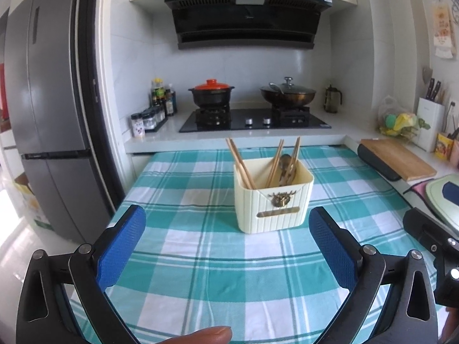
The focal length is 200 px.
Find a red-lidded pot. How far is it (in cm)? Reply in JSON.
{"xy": [211, 94], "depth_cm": 96.2}
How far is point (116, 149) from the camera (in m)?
0.759
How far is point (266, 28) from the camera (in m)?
0.984
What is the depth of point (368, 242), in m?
0.325
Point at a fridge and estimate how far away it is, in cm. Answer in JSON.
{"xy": [77, 197], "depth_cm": 87.9}
